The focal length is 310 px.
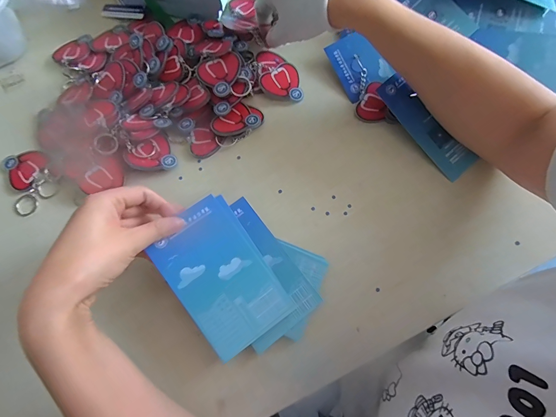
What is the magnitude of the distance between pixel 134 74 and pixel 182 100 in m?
0.075

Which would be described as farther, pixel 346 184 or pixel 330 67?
pixel 330 67

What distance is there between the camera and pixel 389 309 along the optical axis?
30.5 cm

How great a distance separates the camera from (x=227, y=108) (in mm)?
357

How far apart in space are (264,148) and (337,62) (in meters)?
0.144

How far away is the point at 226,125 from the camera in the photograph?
35.6 centimetres

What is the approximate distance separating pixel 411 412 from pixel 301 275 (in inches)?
5.84

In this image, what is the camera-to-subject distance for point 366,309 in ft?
0.999

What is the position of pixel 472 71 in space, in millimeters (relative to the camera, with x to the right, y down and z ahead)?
(177, -124, 278)

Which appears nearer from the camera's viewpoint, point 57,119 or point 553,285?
point 553,285

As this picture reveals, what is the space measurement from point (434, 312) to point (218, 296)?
8.35 inches

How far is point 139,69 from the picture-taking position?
1.221ft

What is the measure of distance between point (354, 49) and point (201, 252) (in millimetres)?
304

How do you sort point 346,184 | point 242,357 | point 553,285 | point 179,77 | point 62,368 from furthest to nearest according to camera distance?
point 179,77
point 346,184
point 242,357
point 553,285
point 62,368

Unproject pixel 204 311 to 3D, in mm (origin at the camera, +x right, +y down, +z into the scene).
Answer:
(-66, 94, 278)

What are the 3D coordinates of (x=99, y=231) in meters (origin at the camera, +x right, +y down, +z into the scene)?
(-0.133, 0.017, 0.228)

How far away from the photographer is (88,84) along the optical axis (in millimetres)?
379

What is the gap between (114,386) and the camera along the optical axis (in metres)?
0.215

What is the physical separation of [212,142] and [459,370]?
12.59 inches

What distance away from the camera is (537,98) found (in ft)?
0.897

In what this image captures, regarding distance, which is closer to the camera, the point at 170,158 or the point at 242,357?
the point at 242,357

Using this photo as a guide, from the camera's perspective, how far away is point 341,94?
378 mm

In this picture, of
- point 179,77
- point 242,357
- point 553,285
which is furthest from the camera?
point 179,77
